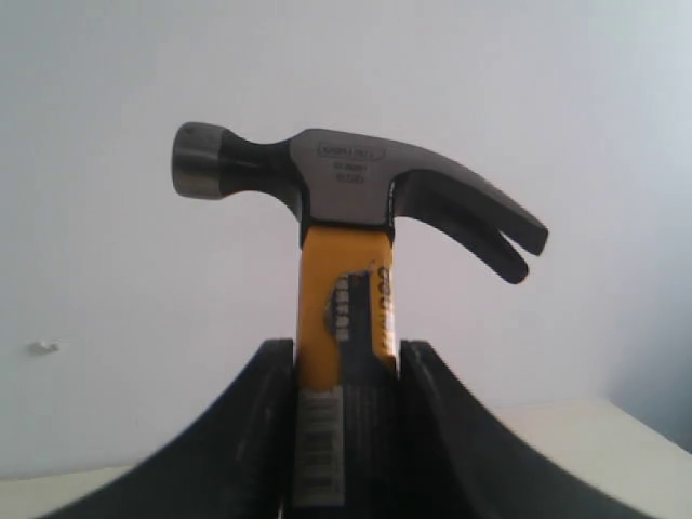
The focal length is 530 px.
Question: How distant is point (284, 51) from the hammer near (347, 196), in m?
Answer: 0.372

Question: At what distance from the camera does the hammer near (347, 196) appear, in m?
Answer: 0.119

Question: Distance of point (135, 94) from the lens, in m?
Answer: 0.417

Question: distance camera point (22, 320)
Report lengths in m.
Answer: 0.436

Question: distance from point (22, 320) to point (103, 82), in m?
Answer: 0.203

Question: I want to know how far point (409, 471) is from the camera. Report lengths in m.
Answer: 0.089

